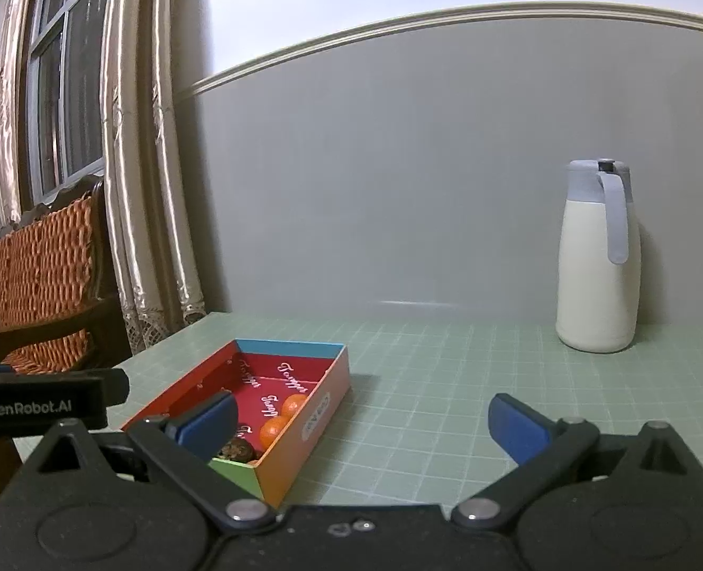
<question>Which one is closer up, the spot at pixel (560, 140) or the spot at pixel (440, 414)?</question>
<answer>spot at pixel (440, 414)</answer>
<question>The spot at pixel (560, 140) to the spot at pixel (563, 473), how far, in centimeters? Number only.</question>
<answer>64.2</answer>
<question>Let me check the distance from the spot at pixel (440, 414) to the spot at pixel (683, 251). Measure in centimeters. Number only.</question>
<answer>51.8</answer>
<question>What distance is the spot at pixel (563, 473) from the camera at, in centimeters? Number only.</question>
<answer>6.7</answer>
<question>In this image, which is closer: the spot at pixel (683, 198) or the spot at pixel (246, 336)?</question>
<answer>spot at pixel (683, 198)</answer>
